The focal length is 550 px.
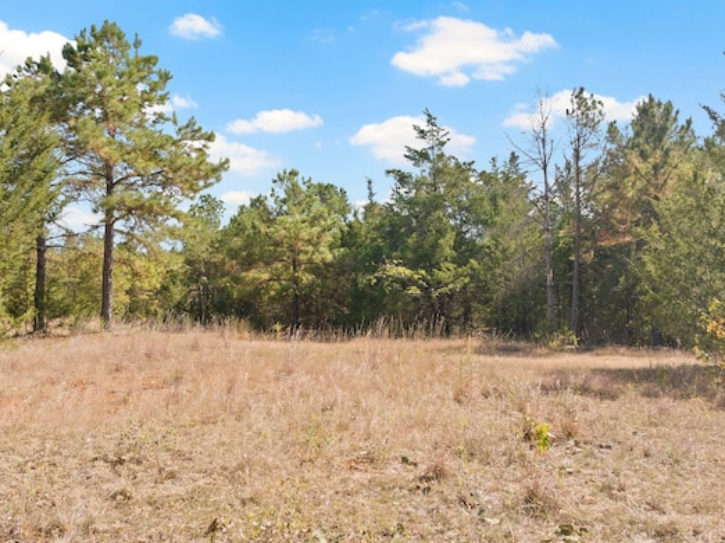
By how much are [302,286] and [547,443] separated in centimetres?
2218

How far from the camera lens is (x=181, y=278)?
31.8 metres

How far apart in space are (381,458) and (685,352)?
17382mm

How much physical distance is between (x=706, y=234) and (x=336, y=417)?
913 centimetres

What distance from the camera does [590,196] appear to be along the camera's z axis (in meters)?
23.2

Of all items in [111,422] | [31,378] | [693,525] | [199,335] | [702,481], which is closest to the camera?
[693,525]

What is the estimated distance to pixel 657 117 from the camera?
27649mm

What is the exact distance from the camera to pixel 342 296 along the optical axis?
95.8 ft

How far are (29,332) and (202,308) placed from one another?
16.3 meters

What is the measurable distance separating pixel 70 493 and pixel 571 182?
72.5 ft

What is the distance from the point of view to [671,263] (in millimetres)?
12100

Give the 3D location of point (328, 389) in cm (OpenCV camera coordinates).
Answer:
(-50, 171, 797)

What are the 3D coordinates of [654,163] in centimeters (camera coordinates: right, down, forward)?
(1191, -442, 2300)

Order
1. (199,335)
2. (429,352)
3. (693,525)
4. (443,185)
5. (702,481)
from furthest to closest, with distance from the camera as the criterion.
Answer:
1. (443,185)
2. (199,335)
3. (429,352)
4. (702,481)
5. (693,525)

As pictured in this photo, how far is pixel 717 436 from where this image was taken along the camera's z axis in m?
6.54

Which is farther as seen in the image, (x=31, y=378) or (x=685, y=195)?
(x=685, y=195)

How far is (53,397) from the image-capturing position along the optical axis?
7.35 metres

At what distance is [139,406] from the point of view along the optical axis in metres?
6.91

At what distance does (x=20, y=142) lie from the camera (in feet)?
38.8

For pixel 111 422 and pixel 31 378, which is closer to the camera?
pixel 111 422

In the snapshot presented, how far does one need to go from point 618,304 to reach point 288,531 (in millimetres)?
28601

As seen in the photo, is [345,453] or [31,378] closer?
[345,453]

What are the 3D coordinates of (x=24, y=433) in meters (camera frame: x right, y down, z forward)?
(-3.60, 1.73, 5.68)
